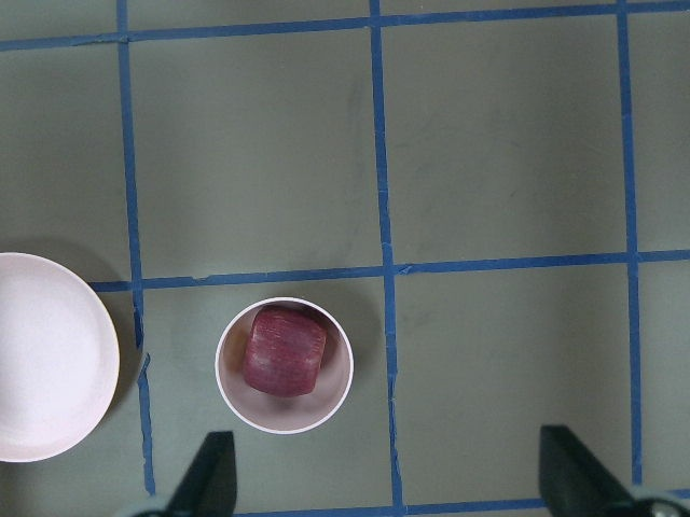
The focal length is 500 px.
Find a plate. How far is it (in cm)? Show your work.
Location: (58, 339)
Edge pixels: (59, 265), (59, 452)
Size in pixels = 452 - 265 = 187 px
Actual size ≈ 17.7 cm
Depth = focal length · actual size / size in pixels = 500 · 17.7 / 187 = 47.3 cm
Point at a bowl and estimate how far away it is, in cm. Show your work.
Location: (276, 415)
Edge pixels: (215, 365), (353, 365)
Size in pixels = 353 - 215 = 138 px
Actual size ≈ 12.1 cm
Depth = focal length · actual size / size in pixels = 500 · 12.1 / 138 = 43.8 cm
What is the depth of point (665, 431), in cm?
49.1
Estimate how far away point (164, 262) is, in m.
0.487
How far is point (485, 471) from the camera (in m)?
0.494
